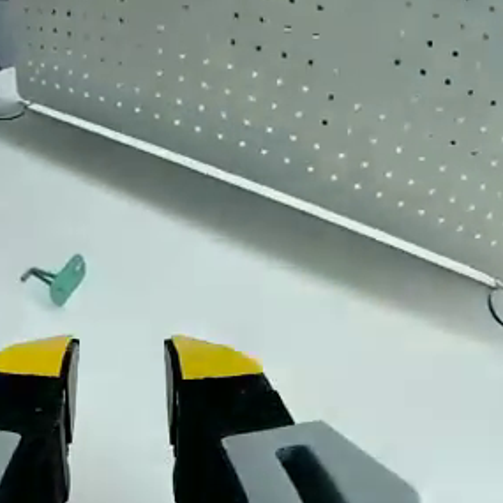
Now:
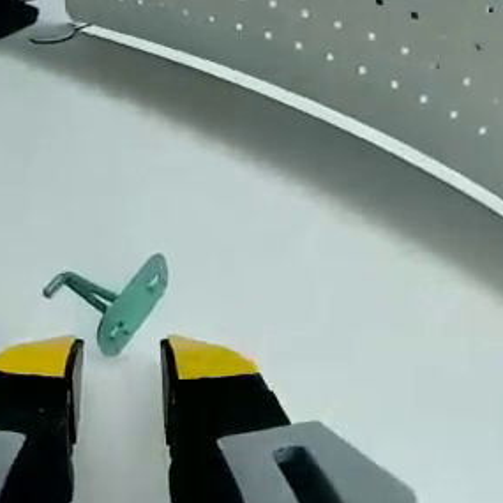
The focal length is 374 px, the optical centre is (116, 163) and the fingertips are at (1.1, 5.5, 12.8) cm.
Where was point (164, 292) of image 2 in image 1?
[85, 276]
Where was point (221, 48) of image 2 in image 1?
[139, 122]
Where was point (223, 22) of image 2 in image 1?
[140, 103]
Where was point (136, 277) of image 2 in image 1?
[68, 265]
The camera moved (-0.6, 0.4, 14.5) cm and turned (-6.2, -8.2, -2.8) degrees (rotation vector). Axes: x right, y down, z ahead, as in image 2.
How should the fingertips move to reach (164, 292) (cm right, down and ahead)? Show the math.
In image 1: (85, 276)
Lens distortion: small
Without the rotation = (85, 276) rotated by (6.2, 8.2, 2.8) degrees = (134, 233)
Shift in y = 233 - 292 = -59 px
Pixels from centre = 233 - 163 = 70 px
Depth = (focal length * move down - pixels from centre * move ahead) / shift = (374 * 0.4 - 70 * 14.5) / (-59) = (149.6 - 1015) / (-59) = -865.4 / (-59) = 14.7 cm
Right of the camera ~ 2.0 cm
Down from the camera ~ 5.3 cm
Offset = (right, down, depth) - fingertips = (2.0, 5.3, 14.7) - (1.1, 5.5, 12.8) = (0.9, -0.2, 1.9) cm
Between the fingers? no
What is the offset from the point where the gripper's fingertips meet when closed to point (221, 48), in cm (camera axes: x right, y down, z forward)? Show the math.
In image 1: (139, 122)
Lens distortion: too large to triangulate
Estimated depth ~ 29.4 cm
Right of the camera ~ 8.8 cm
Down from the camera ~ -9.6 cm
Offset = (right, down, depth) - fingertips = (8.8, -9.6, 29.4) - (1.1, 5.5, 12.8) = (7.7, -15.1, 16.6) cm
Between the fingers? no
